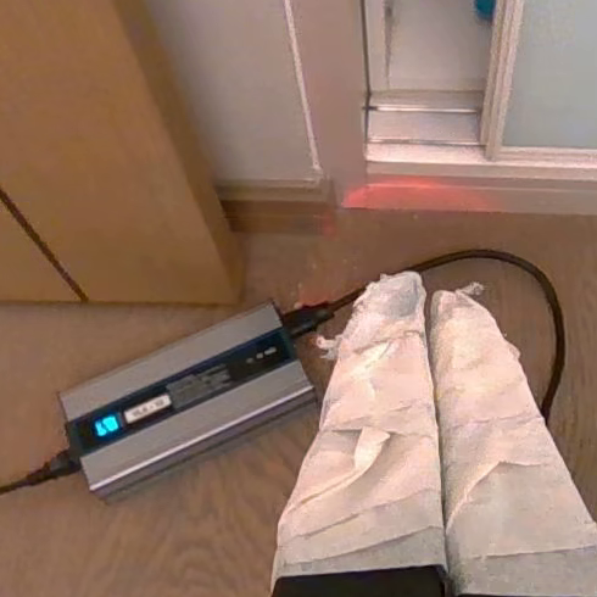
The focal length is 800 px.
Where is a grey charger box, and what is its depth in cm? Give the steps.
Pixel: (176, 403)
Opposite edges: (72, 452), (295, 350)
Size in pixels = √((295 - 72)² + (452 - 350)²) = 245 px
True size ≈ 22.7 cm
Depth = focal length × true size / size in pixels = 800 × 22.7 / 245 = 74.1 cm
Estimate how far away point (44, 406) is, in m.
0.82
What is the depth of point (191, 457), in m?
0.76
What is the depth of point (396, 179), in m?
0.84
